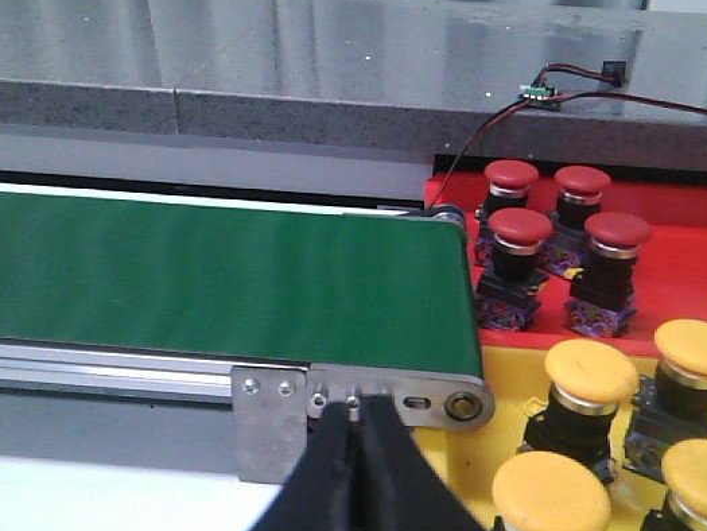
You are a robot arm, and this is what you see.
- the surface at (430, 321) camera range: 31.9 cm.
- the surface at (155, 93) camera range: 54.7 cm.
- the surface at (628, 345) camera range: 37.0 cm.
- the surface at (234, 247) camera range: 37.7 cm.
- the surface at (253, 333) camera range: 30.5 cm.
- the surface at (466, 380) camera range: 28.0 cm.
